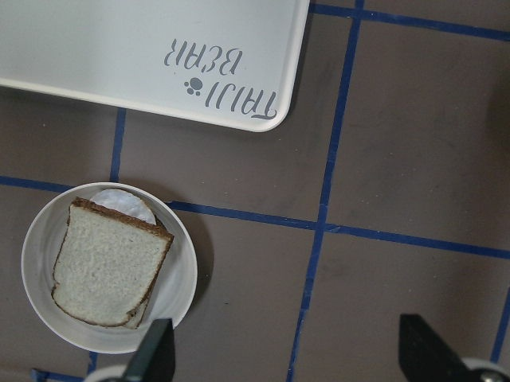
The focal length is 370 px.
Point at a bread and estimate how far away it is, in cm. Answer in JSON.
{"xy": [112, 254], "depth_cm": 39.5}
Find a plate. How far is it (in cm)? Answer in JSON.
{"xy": [176, 282], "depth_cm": 43.4}
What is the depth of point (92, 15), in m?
0.406
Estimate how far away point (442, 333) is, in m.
0.443
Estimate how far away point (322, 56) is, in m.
0.408
